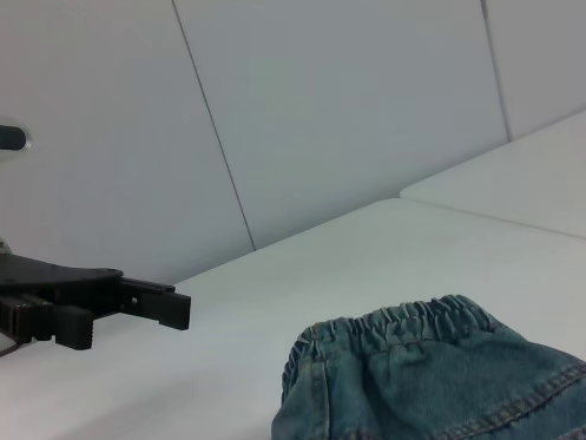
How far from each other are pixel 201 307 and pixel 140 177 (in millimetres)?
174

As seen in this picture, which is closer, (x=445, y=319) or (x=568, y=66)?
(x=445, y=319)

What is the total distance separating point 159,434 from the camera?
1.741ft

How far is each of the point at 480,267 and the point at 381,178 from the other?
0.311m

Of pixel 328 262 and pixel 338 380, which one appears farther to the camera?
pixel 328 262

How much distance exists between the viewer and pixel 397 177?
37.24 inches

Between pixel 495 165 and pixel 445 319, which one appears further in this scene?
pixel 495 165

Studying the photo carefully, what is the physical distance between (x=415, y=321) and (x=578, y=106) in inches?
28.17

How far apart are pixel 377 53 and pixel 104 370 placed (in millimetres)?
501

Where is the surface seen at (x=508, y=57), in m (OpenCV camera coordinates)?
(0.284, -0.214, 0.960)

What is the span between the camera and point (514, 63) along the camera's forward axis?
3.169ft

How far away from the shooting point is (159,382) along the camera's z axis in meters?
0.615

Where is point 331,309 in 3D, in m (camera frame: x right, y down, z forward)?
(0.036, 0.082, 0.655)

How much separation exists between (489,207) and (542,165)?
0.127 meters

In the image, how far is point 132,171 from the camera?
2.679 ft

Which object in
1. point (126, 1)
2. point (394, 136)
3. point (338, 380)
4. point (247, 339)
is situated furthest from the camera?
point (394, 136)

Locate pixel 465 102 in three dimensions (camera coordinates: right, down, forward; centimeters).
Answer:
(22.6, -15.5, 95.4)

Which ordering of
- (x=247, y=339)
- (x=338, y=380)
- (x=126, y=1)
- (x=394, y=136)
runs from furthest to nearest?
(x=394, y=136)
(x=126, y=1)
(x=247, y=339)
(x=338, y=380)

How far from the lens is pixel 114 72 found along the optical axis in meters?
0.785

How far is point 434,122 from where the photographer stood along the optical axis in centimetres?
94.5

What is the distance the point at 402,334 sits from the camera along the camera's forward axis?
0.421 meters

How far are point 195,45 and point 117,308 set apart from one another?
0.473 metres

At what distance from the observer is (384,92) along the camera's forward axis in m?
0.909
